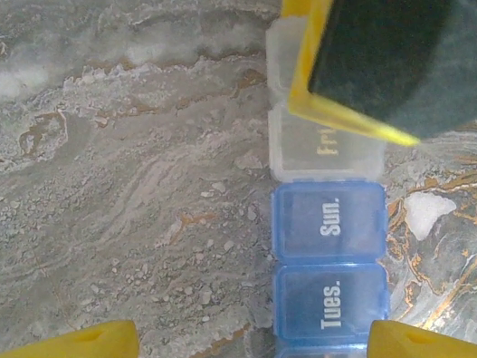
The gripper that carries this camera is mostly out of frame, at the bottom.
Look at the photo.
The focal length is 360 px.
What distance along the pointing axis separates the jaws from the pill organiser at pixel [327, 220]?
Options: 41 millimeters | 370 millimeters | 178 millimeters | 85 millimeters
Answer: 41 millimeters
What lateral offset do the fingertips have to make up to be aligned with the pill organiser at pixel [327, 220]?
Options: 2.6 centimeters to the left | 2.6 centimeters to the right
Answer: 2.6 centimeters to the right
